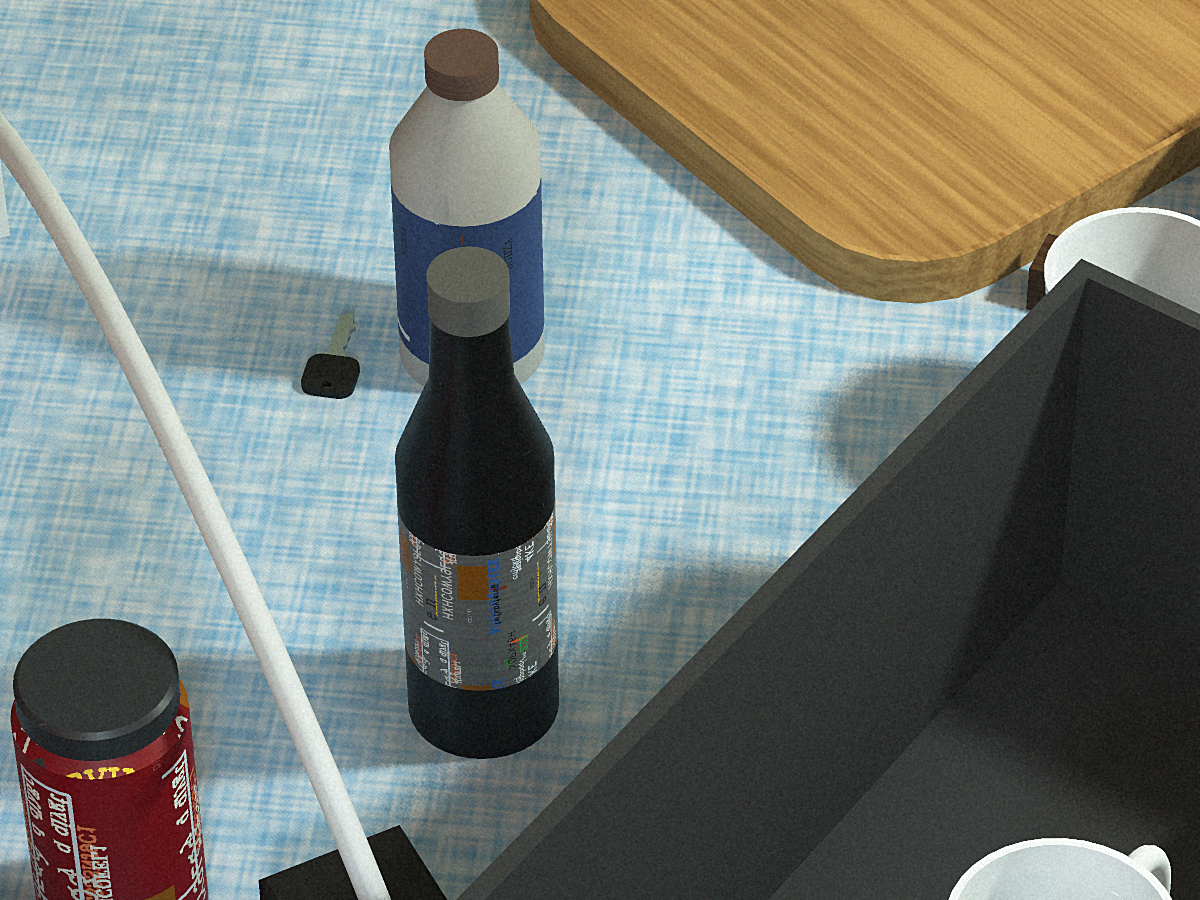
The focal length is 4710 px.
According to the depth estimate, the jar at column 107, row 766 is 1.69 m from the camera.
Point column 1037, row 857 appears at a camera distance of 1.67 m.
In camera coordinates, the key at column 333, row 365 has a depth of 2.00 m.
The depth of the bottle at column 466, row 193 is 1.91 m.
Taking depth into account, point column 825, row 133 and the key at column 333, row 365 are 0.26 m apart.
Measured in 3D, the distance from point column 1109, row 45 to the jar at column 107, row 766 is 0.68 m.
